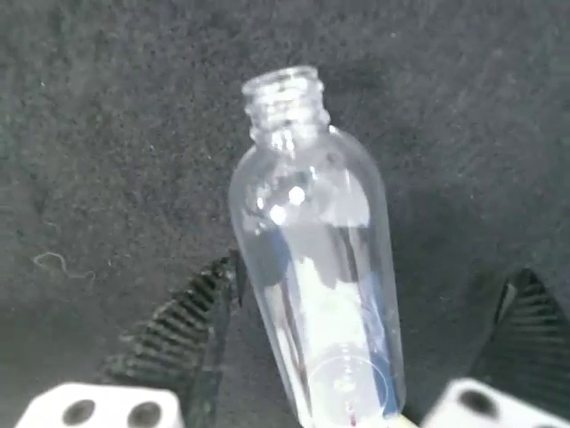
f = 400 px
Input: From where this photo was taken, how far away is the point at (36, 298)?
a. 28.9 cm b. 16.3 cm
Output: b
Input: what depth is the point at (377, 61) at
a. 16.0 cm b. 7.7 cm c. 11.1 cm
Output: c
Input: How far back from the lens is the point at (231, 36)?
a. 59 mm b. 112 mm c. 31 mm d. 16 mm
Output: b
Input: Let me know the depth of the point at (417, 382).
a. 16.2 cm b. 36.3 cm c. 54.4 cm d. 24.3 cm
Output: a
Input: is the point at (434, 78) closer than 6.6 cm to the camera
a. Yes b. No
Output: b
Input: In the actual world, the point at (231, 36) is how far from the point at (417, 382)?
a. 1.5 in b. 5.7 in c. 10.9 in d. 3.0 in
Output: b
